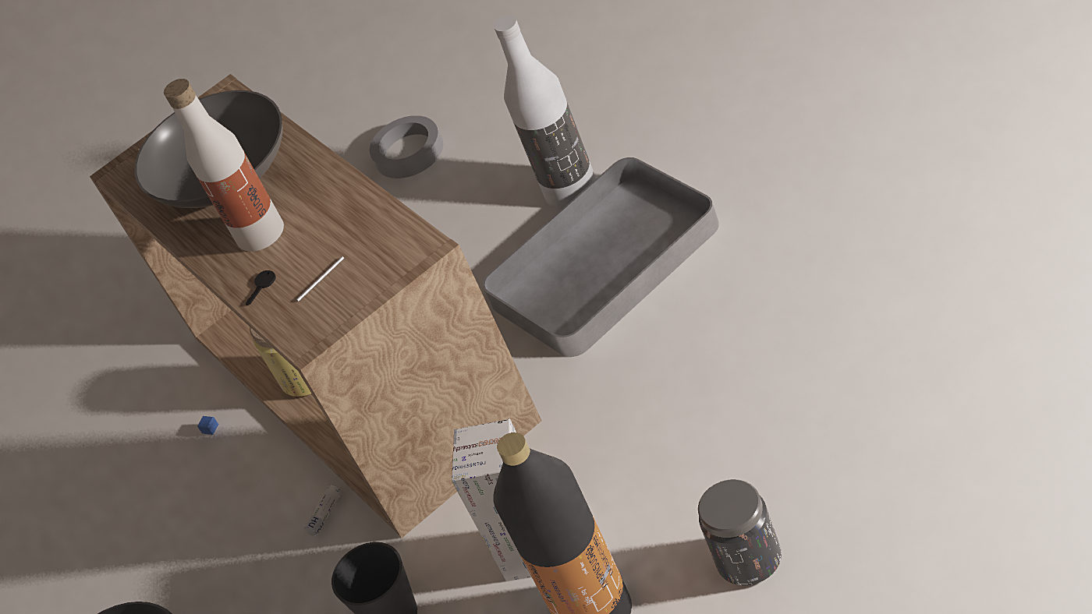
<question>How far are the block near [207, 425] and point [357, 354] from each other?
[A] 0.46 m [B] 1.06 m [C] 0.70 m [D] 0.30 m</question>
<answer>A</answer>
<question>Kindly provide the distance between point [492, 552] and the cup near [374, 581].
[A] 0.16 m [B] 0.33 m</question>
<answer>A</answer>
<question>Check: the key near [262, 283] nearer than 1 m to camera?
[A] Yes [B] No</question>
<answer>B</answer>
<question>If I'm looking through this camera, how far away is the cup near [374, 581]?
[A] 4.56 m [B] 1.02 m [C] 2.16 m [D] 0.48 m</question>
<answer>C</answer>
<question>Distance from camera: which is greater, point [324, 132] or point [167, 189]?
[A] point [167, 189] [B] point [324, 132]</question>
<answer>B</answer>
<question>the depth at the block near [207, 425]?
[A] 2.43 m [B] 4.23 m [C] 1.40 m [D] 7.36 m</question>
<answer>A</answer>
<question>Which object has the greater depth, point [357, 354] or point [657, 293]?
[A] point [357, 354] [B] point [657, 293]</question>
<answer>B</answer>
